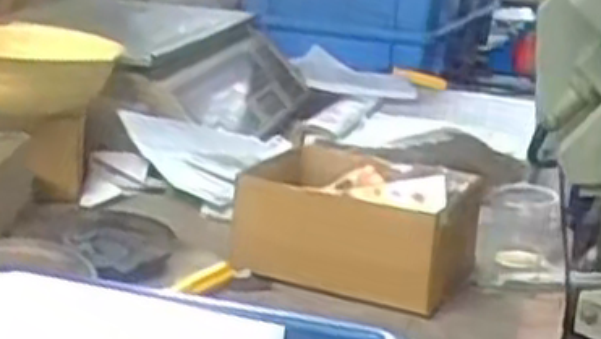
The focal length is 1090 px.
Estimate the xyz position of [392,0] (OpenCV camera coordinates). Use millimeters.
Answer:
(115, -211, 1366)

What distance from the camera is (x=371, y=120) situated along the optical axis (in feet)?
3.784

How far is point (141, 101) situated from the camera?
974mm

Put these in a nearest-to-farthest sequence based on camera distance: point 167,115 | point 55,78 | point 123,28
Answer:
point 55,78 → point 167,115 → point 123,28

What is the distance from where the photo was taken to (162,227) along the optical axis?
2.643 feet

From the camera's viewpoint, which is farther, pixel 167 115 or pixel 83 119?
pixel 167 115

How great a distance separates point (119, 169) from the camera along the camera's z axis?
91.0 cm

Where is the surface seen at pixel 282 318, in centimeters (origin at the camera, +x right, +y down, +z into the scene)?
(-0.9, 7.1, 52.0)

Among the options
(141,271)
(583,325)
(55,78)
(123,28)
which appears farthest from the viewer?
(123,28)

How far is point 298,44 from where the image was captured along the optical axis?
1433mm

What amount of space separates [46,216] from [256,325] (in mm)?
324

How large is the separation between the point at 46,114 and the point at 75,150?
4.0cm

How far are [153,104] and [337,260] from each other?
1.056ft

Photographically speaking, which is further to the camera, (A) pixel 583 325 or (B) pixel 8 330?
(A) pixel 583 325

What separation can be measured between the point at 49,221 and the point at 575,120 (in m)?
0.391

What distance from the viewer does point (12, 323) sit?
1.647 ft

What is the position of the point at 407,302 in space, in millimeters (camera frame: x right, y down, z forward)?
(70, 87, 720)

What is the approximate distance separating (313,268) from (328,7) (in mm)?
725

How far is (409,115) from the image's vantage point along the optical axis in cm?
120.6

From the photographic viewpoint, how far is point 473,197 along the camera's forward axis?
76.3 cm

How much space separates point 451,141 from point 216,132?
29.8cm

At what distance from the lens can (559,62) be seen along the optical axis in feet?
1.767

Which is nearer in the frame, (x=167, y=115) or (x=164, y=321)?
(x=164, y=321)
